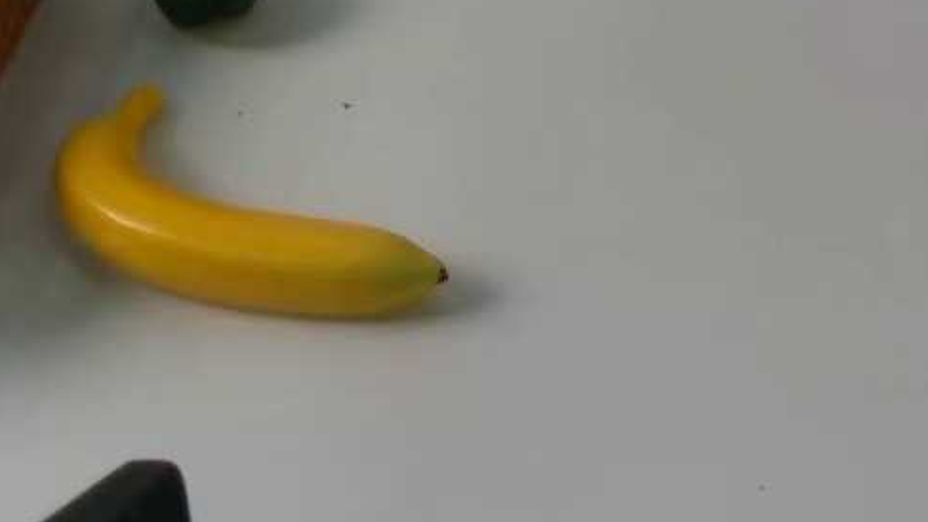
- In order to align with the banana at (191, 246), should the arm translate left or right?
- Left
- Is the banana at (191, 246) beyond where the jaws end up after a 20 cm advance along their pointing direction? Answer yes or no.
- Yes
